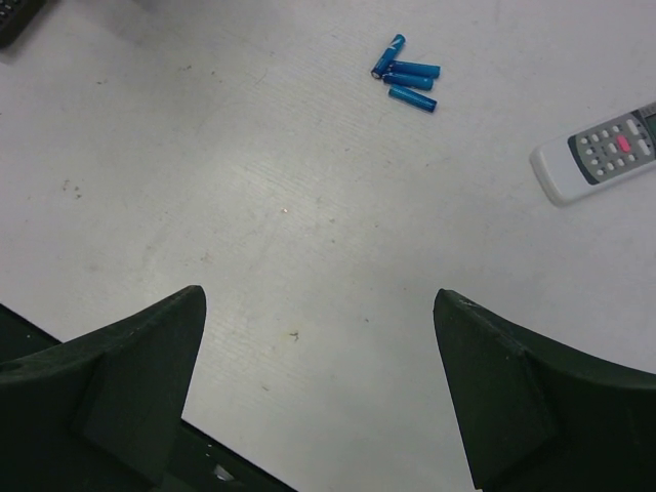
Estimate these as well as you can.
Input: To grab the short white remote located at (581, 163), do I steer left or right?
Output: Right
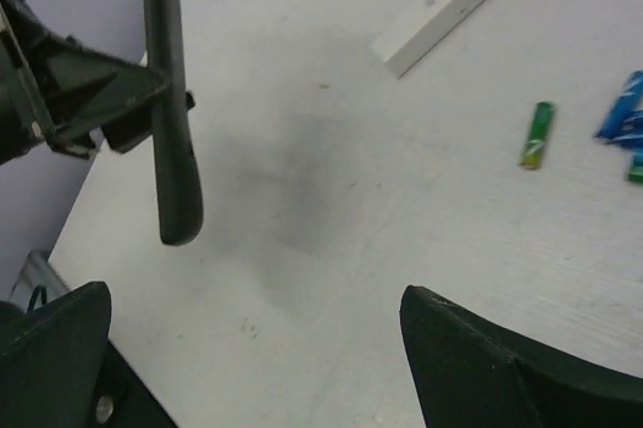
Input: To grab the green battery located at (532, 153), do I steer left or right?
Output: Right
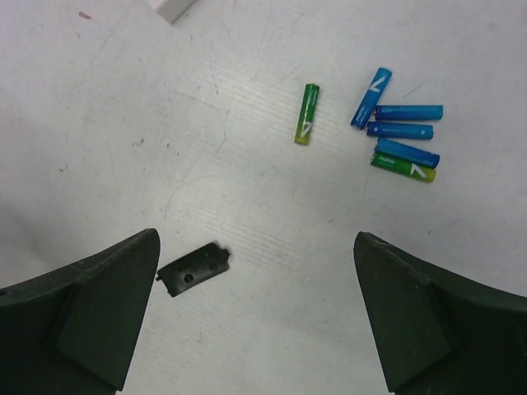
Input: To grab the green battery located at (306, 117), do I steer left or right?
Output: Right
